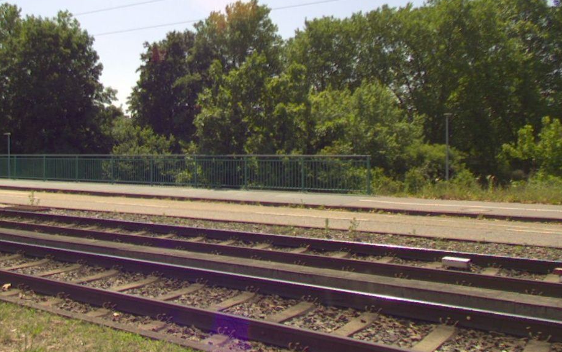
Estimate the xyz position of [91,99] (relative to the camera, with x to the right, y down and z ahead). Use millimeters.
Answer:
(-18000, -7058, 55978)

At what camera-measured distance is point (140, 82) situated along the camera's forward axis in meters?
65.0

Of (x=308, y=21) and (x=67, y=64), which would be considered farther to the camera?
(x=308, y=21)

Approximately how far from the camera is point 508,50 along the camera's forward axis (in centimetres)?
7337

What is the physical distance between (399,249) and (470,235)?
2.92 meters

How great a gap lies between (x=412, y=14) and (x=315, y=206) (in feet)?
184

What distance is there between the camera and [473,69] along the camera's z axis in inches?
2769

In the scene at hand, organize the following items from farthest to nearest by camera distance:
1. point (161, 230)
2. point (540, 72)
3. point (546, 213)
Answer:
point (540, 72) → point (546, 213) → point (161, 230)

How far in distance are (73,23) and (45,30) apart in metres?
9.65

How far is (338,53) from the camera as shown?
222 ft

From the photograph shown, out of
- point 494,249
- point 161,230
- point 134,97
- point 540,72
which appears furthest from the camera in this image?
point 540,72

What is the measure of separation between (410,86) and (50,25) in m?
42.2

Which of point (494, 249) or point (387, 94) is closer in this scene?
point (494, 249)

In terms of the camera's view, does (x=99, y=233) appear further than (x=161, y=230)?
No

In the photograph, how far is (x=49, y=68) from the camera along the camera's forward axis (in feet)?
175

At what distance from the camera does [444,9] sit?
70.8m

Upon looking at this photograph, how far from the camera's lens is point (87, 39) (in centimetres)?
5696

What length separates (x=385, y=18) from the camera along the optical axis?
226 ft

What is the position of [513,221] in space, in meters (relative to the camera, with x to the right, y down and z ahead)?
(5.22, 0.99, 15.67)

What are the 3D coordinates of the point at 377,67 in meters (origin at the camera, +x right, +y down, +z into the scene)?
(10.05, -11.43, 69.18)

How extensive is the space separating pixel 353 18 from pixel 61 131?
121ft

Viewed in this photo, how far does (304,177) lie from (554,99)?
54994mm

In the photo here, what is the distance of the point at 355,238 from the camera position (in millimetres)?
10673
